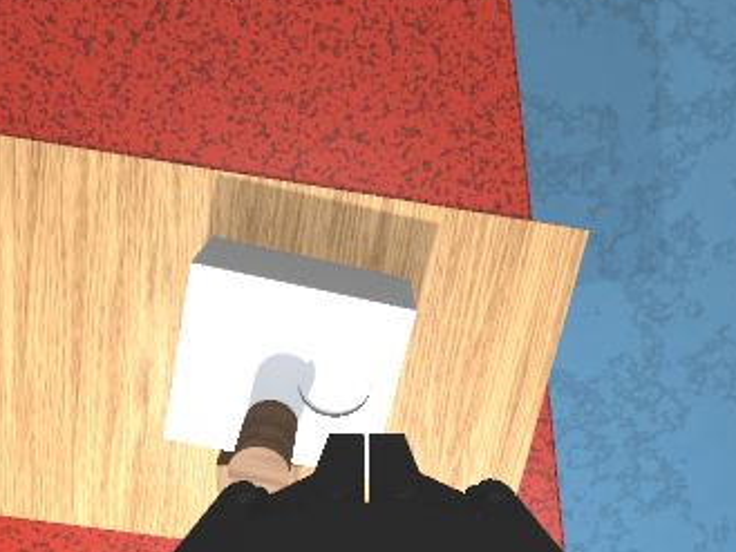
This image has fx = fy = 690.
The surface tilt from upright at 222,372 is 90 deg.
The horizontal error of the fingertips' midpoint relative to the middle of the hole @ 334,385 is 9.4 centimetres.
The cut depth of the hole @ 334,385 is 0.5 centimetres.
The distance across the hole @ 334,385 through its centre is 4.0 centimetres.
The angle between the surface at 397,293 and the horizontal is 90 deg.
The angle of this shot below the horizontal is 72 deg.
